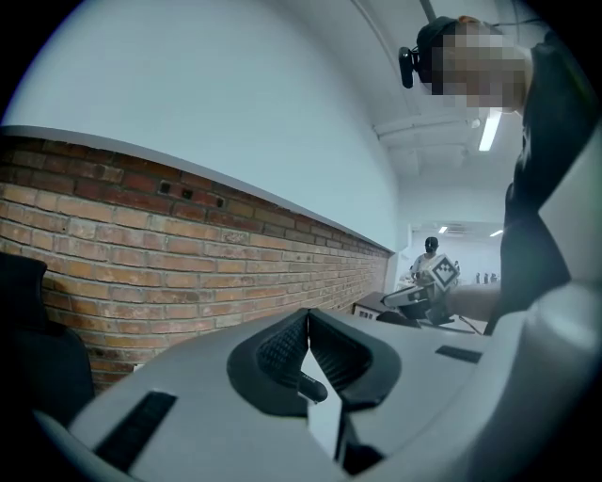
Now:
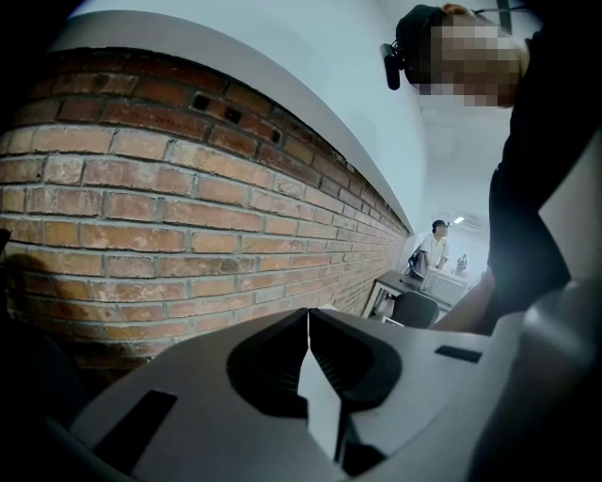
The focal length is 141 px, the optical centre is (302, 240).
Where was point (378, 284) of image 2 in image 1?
[358, 308]
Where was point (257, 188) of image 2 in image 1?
[208, 241]
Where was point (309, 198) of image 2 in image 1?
[254, 242]
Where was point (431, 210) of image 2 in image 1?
[410, 225]
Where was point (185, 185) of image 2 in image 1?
[160, 244]
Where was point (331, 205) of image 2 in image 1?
[278, 245]
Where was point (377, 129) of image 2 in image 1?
[304, 178]
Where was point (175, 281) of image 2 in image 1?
[155, 306]
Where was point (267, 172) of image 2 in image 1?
[215, 229]
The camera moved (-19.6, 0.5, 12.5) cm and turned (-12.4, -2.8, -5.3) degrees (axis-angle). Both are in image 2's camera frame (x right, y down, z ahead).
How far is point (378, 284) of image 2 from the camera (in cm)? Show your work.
Match in image 1: (358, 308)
Lens distortion: too large to triangulate
Depth ≈ 136.9 cm
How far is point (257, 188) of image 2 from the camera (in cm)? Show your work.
Match in image 1: (208, 241)
Lens distortion: too large to triangulate
Depth ≈ 33.4 cm
